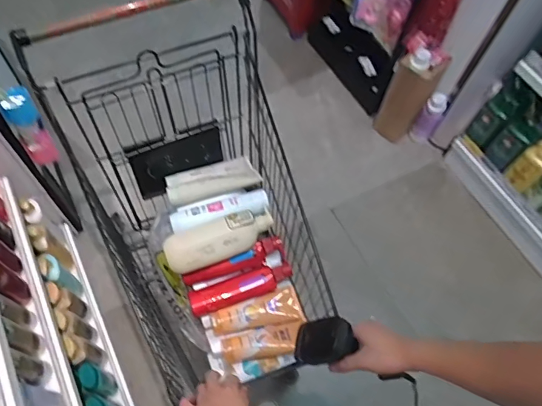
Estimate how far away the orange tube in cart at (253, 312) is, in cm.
93.0
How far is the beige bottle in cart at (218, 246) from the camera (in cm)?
92.9
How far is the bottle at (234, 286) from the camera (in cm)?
94.6
